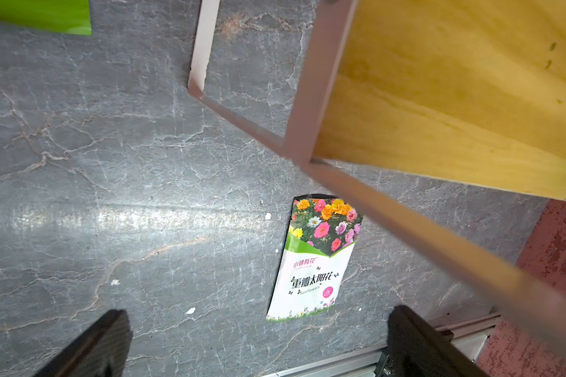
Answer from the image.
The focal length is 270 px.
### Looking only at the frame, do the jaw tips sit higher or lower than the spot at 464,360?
The jaw tips are higher in the frame.

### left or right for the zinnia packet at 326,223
The zinnia packet at 326,223 is positioned to the gripper's right.

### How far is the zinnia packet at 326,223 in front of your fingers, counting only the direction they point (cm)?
Projected onto the approach axis, the distance from the fingertips to the zinnia packet at 326,223 comes to 17.8 centimeters.

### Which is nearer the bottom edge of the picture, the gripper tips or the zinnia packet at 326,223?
The gripper tips are nearer the bottom of the picture than the zinnia packet at 326,223.

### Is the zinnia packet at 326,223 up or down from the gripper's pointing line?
In the gripper's own frame, the vertical direction toward the zinnia packet at 326,223 is down.

